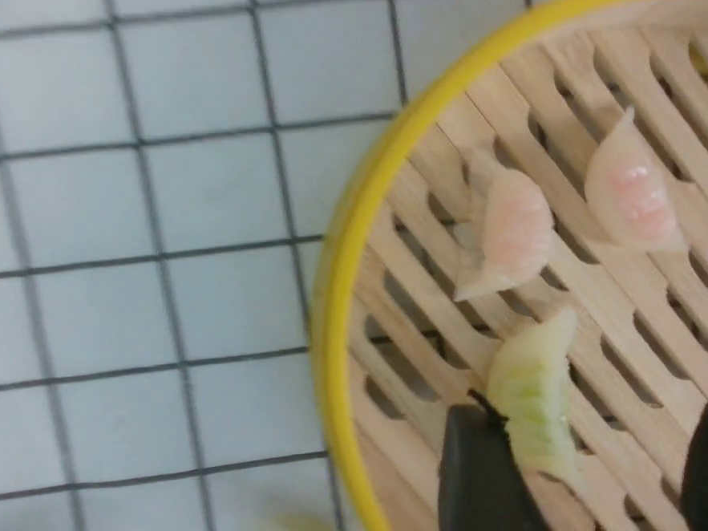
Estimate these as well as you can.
Prompt: Let me check the distance from the point at [82, 94] to the green dumpling at pixel [532, 404]. Round it.
Response: About 19 cm

Prompt: What's the z-distance of the green dumpling at pixel [532, 404] from the camera? Round it.
Response: About 24 cm

Prompt: Distance between the point at [126, 241] and the point at [657, 14] please
Round it.
Response: About 19 cm

Prompt: How much is the distance from the point at [356, 100] to the point at [206, 314]? Round it.
Response: About 10 cm

Prompt: Measure the point at [188, 216] to the point at [6, 54], straight line. Round it.
Response: About 8 cm

Prompt: Tell me how far into the scene the point at [6, 54] sits, measured from the camera. Round it.
Response: About 25 cm

Prompt: Is the point at [356, 100] less than 10 cm out from the lens? (yes/no)
Response: No

Prompt: what depth is the point at [126, 241] at
Round it.
Response: About 26 cm

